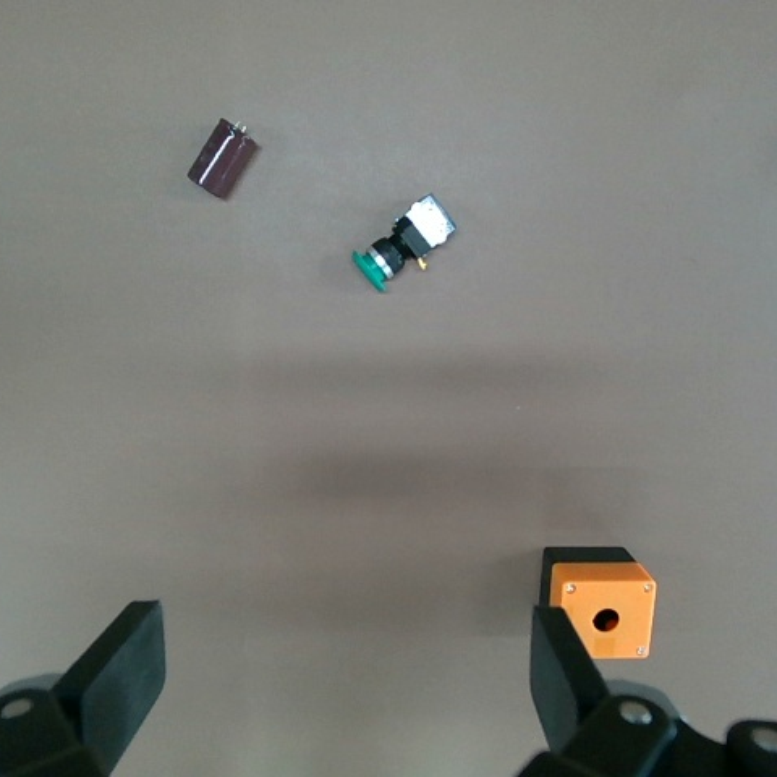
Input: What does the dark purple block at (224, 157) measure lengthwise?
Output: Best guess, 54 mm.
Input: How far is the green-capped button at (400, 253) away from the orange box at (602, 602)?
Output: Around 326 mm.
